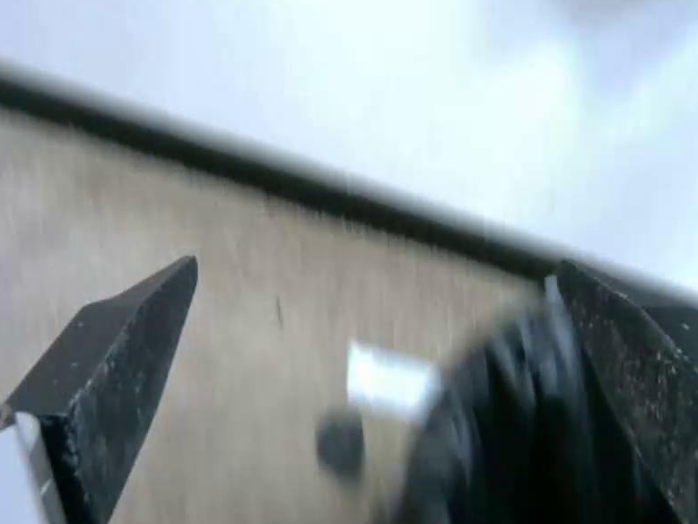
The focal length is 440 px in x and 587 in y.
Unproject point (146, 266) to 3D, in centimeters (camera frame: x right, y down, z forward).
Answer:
(-23.1, 0.4, 49.6)

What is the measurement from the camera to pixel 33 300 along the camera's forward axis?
44.2 centimetres

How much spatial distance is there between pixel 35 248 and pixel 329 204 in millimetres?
349

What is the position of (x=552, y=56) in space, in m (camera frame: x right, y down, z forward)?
(0.214, -0.163, 0.469)

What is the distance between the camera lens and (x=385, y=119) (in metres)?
0.535

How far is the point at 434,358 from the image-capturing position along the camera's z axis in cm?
53.0

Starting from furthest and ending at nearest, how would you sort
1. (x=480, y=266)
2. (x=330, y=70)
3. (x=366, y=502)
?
(x=480, y=266), (x=330, y=70), (x=366, y=502)

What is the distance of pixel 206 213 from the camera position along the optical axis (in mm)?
561

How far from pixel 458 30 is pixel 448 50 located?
0.061 feet

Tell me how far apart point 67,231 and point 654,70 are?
0.654m

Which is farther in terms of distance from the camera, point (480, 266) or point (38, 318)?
point (480, 266)

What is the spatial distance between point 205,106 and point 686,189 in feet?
1.952

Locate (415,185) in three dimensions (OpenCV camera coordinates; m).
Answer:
(0.088, -0.075, 0.583)

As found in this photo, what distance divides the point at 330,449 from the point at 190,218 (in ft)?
0.915

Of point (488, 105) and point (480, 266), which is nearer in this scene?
point (488, 105)

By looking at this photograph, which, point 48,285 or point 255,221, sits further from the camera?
point 255,221

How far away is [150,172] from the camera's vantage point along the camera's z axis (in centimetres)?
57.3

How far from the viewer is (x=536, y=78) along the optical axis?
0.485m

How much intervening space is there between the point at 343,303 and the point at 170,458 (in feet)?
0.764

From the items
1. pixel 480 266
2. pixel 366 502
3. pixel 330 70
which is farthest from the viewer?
pixel 480 266

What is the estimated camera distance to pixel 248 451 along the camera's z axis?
1.362ft

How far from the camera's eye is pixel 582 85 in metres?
0.484

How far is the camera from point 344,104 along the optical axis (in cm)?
52.9
